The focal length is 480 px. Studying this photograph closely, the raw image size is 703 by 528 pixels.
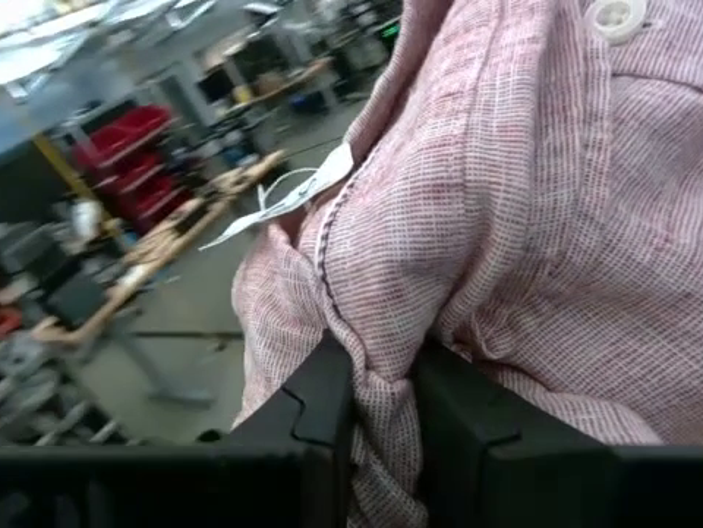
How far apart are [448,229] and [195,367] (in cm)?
306.4

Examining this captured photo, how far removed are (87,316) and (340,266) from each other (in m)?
2.328

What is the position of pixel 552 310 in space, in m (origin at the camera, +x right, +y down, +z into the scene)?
(0.041, 0.009, 0.099)

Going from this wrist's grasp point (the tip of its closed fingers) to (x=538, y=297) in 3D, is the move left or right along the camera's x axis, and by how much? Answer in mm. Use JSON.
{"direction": "right", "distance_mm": 33}

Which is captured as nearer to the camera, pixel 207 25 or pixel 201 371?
pixel 201 371

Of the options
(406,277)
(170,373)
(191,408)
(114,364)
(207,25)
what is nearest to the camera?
(406,277)

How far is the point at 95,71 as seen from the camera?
4835mm

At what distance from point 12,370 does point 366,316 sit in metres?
2.308

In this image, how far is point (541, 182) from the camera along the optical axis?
0.093 meters

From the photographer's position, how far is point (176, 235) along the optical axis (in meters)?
2.581

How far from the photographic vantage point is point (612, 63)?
0.345 ft

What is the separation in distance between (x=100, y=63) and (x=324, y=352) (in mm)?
5881

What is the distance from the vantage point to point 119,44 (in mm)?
4902

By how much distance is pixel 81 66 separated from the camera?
4748 mm

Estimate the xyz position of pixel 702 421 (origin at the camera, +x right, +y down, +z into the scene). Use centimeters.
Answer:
(7.0, 3.1, 9.7)

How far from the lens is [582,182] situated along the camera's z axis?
95mm

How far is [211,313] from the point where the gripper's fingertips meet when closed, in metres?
3.532

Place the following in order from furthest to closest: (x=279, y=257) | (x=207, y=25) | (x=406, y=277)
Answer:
(x=207, y=25)
(x=279, y=257)
(x=406, y=277)

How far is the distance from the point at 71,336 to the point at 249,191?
4.391 ft

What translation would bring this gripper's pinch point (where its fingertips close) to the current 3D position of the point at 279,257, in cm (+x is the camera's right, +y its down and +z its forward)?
(-2.2, -2.1, 0.3)

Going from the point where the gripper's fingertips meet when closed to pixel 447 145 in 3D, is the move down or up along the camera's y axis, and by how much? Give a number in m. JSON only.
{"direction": "up", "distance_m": 0.041}

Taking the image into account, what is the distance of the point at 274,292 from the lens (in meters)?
0.113

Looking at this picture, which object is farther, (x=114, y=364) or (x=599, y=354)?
(x=114, y=364)

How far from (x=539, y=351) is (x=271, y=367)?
0.191 ft

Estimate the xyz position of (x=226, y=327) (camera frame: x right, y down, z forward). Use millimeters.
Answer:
(-854, 433, 3165)

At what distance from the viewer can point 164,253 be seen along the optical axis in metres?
2.430
